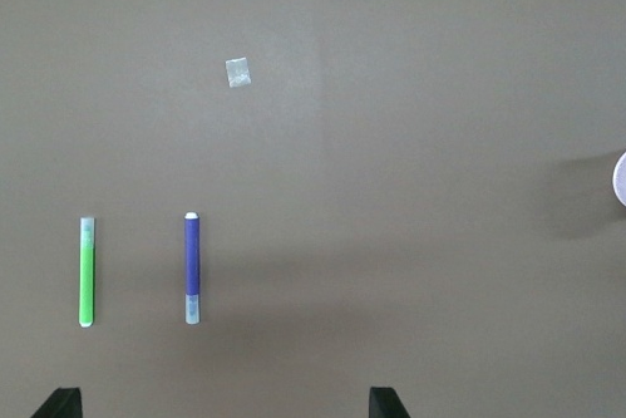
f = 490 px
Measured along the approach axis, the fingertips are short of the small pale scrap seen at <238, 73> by 15.8 inches.
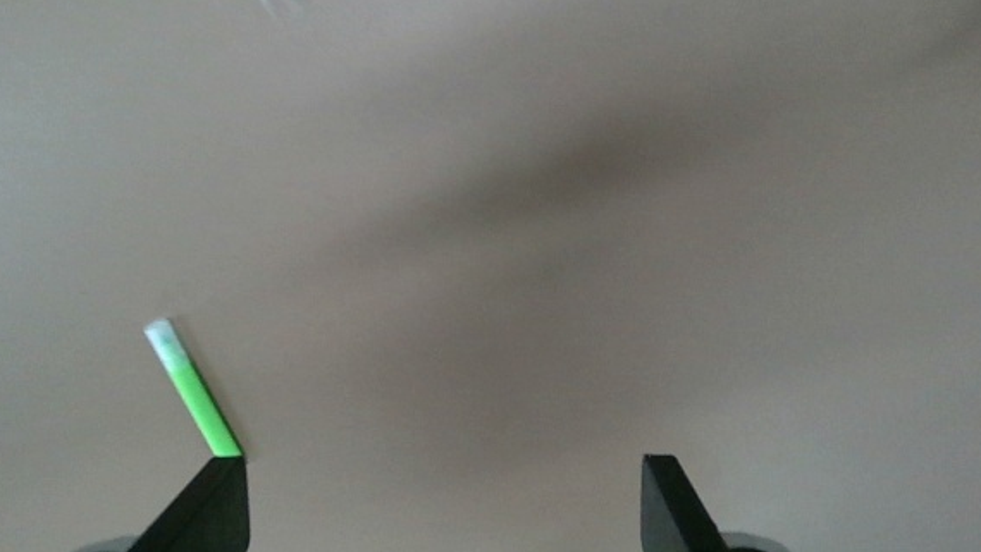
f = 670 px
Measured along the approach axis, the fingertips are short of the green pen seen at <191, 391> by 11.9 inches.
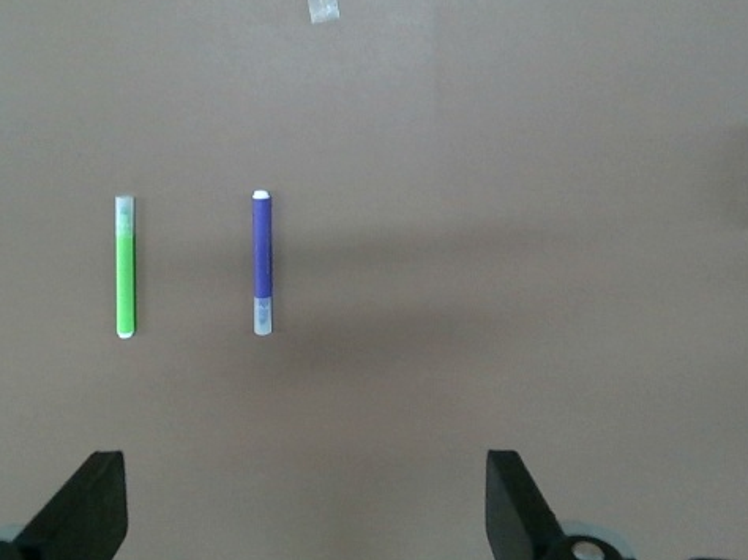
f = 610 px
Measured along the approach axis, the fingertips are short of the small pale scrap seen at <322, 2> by 14.5 inches.
